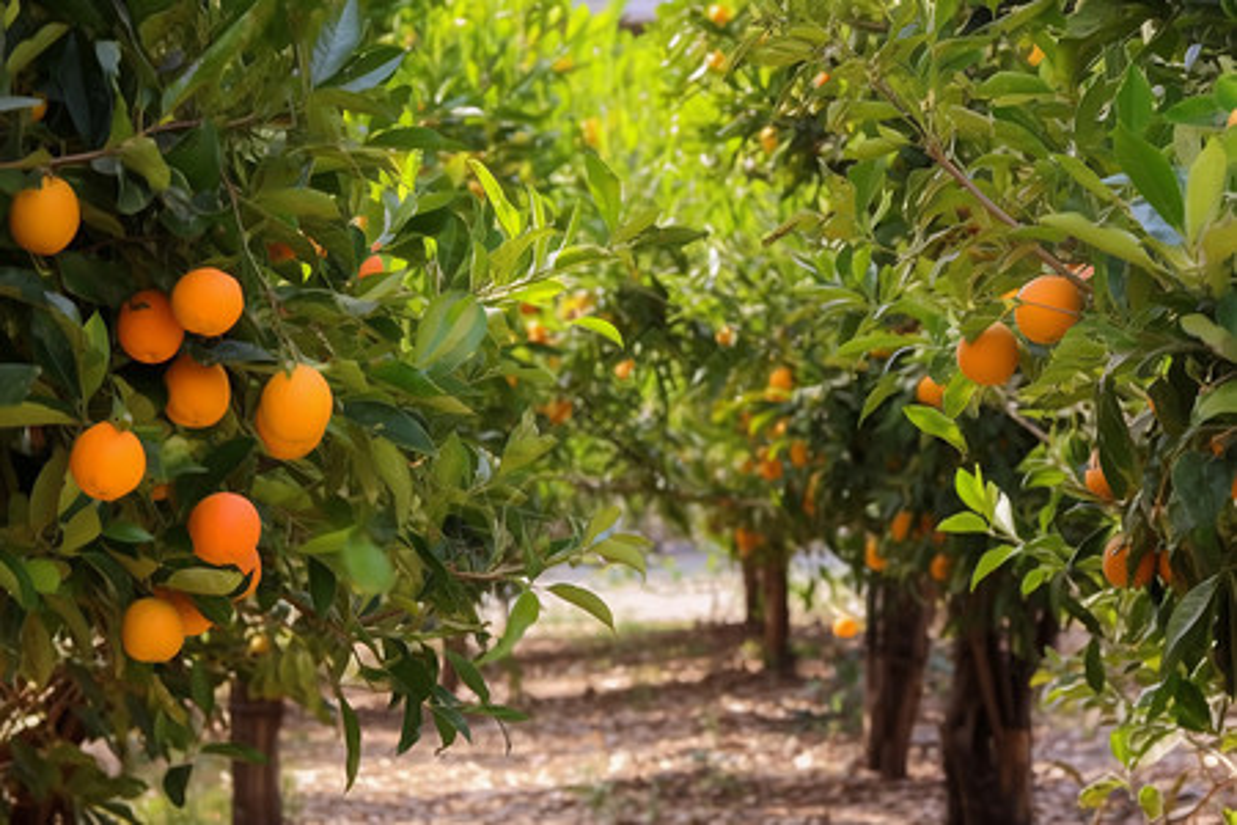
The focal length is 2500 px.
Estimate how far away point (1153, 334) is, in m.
2.201
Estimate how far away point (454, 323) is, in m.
2.261
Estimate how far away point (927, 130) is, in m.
2.512
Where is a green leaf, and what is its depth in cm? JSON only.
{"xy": [1103, 237], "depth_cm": 211.3}
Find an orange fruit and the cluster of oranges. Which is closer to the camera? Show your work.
Orange fruit: at (295, 408), depth ≈ 211.3 cm
Cluster of oranges: at (1034, 325), depth ≈ 240.7 cm
Depths: 211.3 < 240.7
Answer: orange fruit
